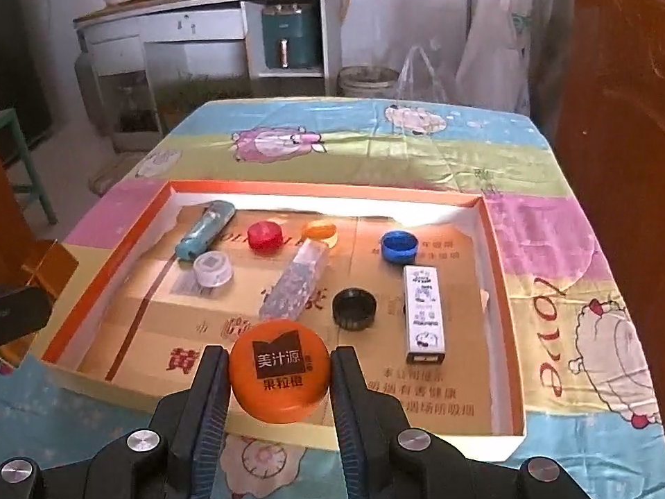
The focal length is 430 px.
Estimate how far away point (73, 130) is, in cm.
253.6
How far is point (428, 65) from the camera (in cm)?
121.4
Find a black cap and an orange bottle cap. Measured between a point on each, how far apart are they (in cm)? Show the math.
Black cap: pixel (353, 306), depth ≈ 28.8 cm
Orange bottle cap: pixel (281, 362), depth ≈ 11.9 cm
Difference across the image ≈ 4.9 cm
Depth difference = 28.8 - 11.9 = 16.9 cm
Straight-line distance = √(difference across the image² + depth difference²) = √(4.9² + 16.9²) = 17.6 cm
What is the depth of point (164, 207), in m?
0.407
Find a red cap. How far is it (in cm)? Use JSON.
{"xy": [265, 237], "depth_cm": 35.9}
